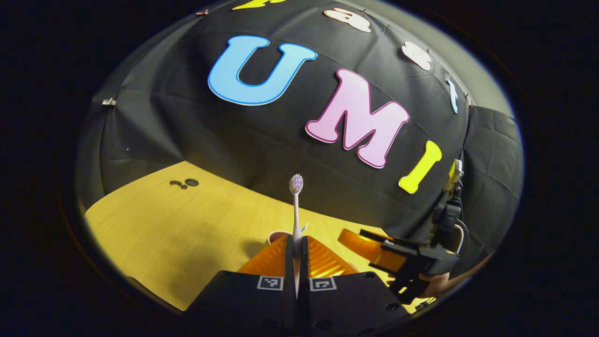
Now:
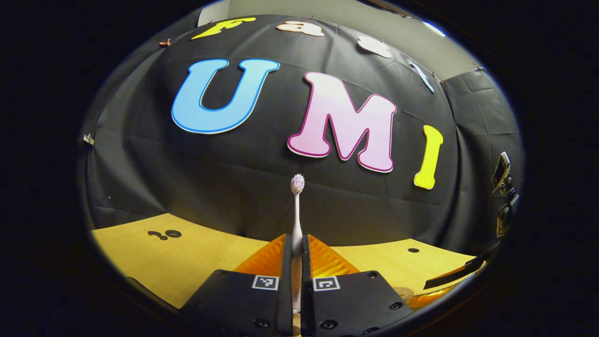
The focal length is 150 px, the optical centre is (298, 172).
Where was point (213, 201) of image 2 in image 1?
[232, 158]
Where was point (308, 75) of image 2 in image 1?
[340, 71]
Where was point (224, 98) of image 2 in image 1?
[260, 77]
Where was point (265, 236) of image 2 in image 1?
[267, 191]
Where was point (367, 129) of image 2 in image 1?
[374, 130]
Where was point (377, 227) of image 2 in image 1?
[354, 207]
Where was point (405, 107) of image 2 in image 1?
[418, 120]
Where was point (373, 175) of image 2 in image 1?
[365, 167]
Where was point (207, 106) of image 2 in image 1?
[243, 80]
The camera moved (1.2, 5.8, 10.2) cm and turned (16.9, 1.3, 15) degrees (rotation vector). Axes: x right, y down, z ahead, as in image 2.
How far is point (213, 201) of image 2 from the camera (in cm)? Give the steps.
Match in image 1: (232, 158)
Lens distortion: too large to triangulate
Estimated depth ≈ 37.6 cm
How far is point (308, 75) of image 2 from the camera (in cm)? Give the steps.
Match in image 1: (340, 71)
Lens distortion: too large to triangulate
Estimated depth ≈ 36.5 cm
